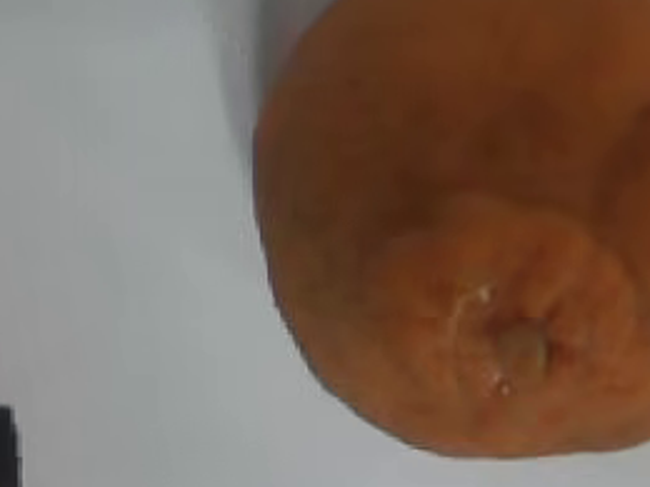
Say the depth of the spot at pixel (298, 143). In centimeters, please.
18.1 centimeters
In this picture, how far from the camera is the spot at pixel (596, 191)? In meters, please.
0.162 meters
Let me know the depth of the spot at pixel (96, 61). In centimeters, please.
23.5 centimeters
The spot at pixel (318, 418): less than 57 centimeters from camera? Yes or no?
yes
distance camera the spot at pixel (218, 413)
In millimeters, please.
254 millimeters
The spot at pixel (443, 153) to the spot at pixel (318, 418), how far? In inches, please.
3.8 inches
